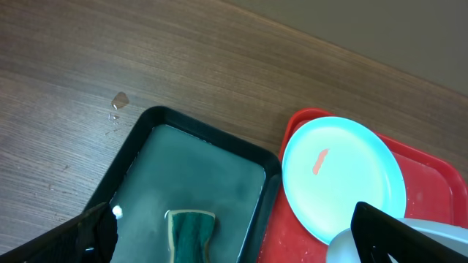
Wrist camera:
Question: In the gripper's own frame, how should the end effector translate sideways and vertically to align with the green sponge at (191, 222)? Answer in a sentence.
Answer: Aligning the claw with the green sponge at (191, 222) in the gripper frame takes 4.9 cm to the left and 14.0 cm down.

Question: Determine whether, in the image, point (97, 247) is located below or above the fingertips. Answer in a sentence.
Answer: In the image, point (97, 247) is below the fingertips.

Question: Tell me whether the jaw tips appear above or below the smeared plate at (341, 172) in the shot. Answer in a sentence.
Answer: The jaw tips appear below the smeared plate at (341, 172) in the shot.

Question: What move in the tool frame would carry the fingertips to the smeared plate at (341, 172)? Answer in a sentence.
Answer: Shift 15.8 cm to the right, 13.4 cm down and 21.6 cm forward.

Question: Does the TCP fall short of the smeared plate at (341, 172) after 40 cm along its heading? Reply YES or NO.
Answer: NO

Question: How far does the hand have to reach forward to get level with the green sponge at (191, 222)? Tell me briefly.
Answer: Still 12.7 cm.

